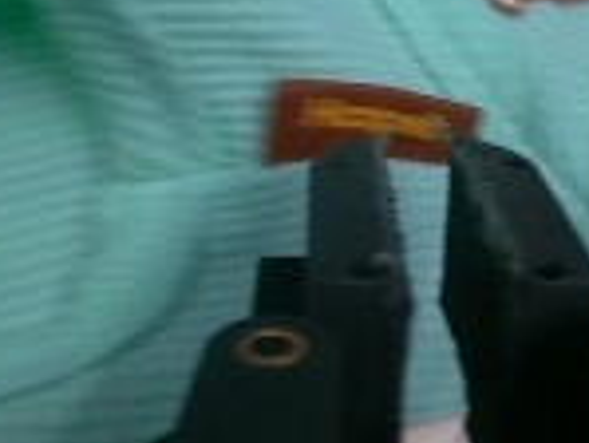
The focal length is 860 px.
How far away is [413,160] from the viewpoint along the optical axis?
11.1 centimetres

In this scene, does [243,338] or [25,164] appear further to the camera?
[25,164]

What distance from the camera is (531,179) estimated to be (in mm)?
89

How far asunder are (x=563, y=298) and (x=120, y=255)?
0.168 feet

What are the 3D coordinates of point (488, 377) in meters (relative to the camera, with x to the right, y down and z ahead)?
(0.018, 0.014, 0.078)

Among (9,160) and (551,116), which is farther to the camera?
(551,116)

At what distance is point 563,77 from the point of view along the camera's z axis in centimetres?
12.5

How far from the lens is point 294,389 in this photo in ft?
0.21

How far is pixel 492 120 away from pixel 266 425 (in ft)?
0.23

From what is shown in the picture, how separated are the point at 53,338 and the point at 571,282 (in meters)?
0.06

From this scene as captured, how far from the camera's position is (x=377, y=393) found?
2.96 inches

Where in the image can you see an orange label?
(373,120)

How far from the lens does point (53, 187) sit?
0.331ft

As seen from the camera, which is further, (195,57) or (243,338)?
(195,57)

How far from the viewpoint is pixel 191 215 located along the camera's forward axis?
10.2 cm

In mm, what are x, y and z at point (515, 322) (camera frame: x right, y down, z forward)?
(19, 9, 74)

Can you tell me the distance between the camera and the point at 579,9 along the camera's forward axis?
13.2 centimetres
